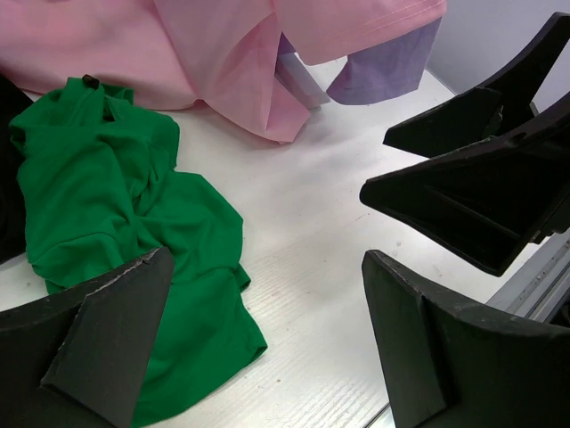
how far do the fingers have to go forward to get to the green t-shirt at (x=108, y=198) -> Depth-wise, along the approach, the green t-shirt at (x=108, y=198) lies in front of the fingers by 3.9 inches.
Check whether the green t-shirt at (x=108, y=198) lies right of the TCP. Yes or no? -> No
